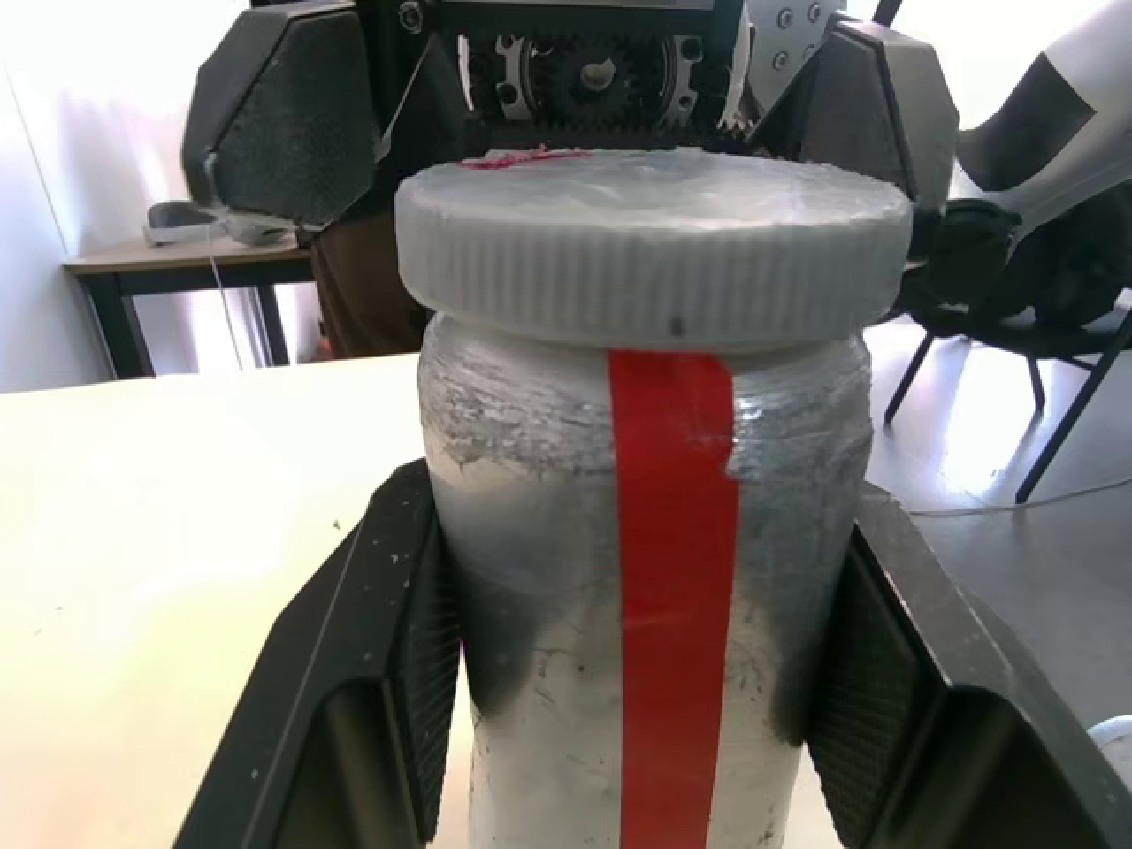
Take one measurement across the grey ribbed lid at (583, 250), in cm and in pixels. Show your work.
Real size: about 4.5 cm
Opposite edges: (398, 250), (906, 250)
Size in the image = 906 - 398 = 508 px
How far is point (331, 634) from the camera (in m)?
0.061
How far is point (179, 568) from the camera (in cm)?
31.1
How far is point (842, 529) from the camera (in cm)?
6.6
